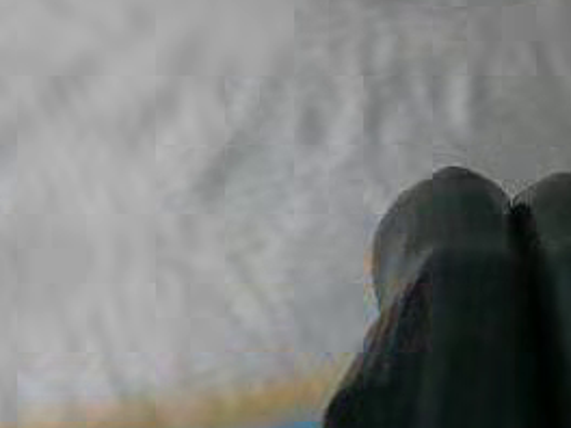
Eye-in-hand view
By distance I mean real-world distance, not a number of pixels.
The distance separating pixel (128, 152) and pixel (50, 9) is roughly 30.2 cm.
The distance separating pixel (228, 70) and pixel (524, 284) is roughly 60.5 cm.
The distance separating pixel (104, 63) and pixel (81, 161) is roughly 15.4 cm.
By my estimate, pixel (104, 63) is 69.0 cm from the camera.
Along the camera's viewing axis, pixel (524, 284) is 7.3 cm out.
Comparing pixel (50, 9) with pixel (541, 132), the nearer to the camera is pixel (541, 132).
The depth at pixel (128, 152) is 56.6 cm.
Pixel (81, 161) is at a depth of 56.0 cm.
